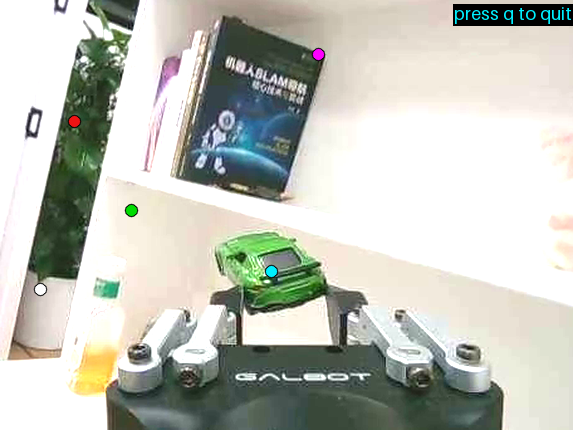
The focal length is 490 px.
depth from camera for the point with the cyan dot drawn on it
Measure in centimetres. 21.1 centimeters
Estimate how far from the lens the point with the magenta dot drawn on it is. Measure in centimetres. 80.1 centimeters
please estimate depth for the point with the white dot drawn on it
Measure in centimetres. 256.1 centimeters
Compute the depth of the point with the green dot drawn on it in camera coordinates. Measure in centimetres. 85.9 centimeters
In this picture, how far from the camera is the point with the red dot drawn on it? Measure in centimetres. 252.5 centimeters
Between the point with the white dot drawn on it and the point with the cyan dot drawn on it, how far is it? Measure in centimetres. 271.1 centimeters
